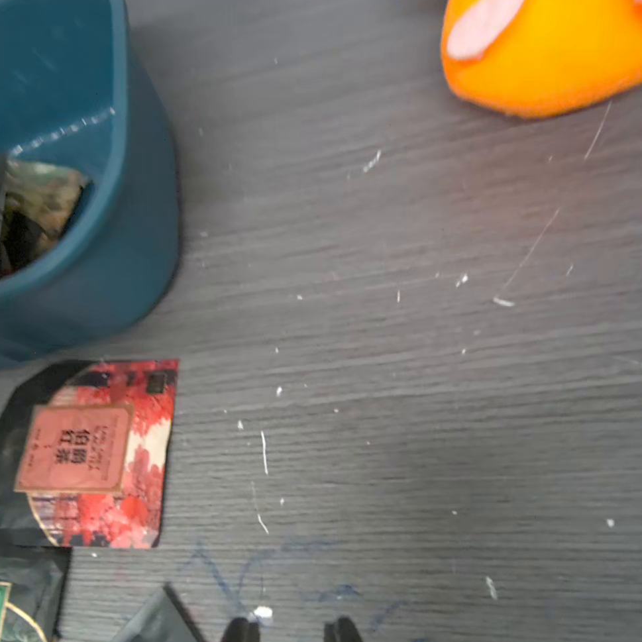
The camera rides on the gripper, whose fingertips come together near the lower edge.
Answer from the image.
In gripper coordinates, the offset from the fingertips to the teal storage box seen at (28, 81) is 15 cm left, 12 cm up and 22 cm forward.
